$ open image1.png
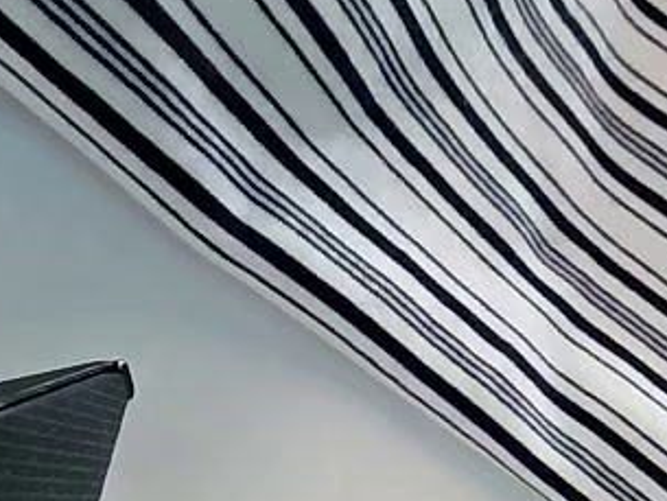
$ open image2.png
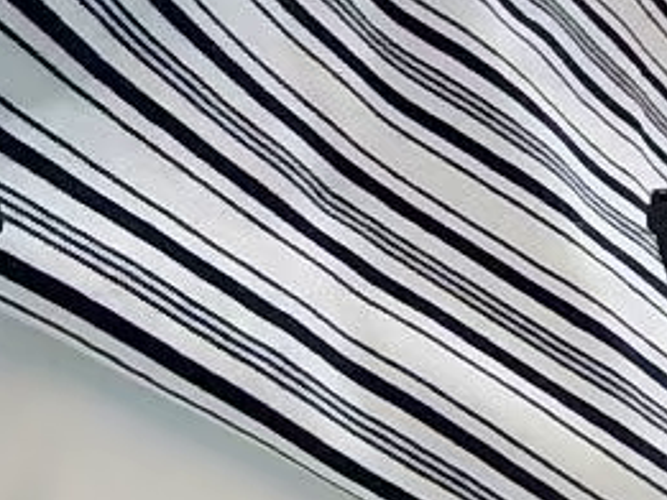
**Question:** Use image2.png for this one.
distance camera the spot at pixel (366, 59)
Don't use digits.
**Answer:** Fifteen centimetres

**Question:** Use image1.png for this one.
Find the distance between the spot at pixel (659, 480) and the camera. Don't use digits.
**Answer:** Fifteen centimetres

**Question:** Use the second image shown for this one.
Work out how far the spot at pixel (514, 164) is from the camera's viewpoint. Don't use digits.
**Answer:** Seventeen centimetres

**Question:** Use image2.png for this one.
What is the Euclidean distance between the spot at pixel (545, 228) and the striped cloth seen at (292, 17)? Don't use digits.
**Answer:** Seven centimetres

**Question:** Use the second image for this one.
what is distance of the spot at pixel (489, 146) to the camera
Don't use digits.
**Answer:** Seventeen centimetres

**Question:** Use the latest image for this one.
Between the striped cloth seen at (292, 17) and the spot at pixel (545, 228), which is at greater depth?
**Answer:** The spot at pixel (545, 228)

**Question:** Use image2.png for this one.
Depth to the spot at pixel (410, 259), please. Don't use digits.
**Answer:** Sixteen centimetres

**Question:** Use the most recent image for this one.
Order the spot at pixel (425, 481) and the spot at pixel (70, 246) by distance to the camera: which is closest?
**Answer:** The spot at pixel (70, 246)

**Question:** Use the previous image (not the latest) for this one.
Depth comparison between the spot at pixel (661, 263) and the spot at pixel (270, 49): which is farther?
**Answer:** The spot at pixel (661, 263)

